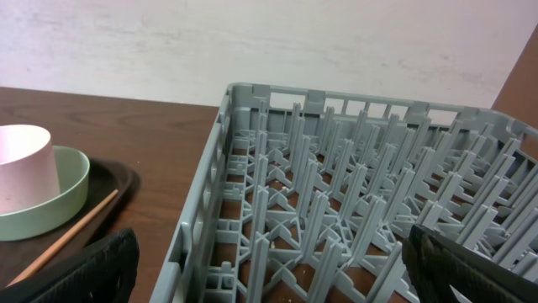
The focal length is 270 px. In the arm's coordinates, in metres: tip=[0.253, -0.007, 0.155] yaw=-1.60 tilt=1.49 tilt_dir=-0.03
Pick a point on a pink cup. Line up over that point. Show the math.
Pink cup: pixel (29, 173)
Going straight down, the gripper lands: below the image
Gap right in the image ~ -0.213 m
Gap up in the image ~ 0.137 m
Image right, in the arm's axes = (cos(yaw), sin(yaw)) = (cos(-1.60), sin(-1.60)) = (-0.029, -1.000)
Image up, in the arm's axes = (-sin(yaw), cos(yaw)) = (1.000, -0.029)
Move = gap right * image right + gap up * image up = -0.213 * (-0.029, -1.000) + 0.137 * (1.000, -0.029) = (0.143, 0.209) m
Target = tip + move = (0.253, -0.007) + (0.143, 0.209) = (0.396, 0.202) m
Distance to move = sqrt(0.143**2 + 0.209**2) = 0.253 m
Lined up before the move (within 0.02 m)? 0.253 >= 0.02, so no
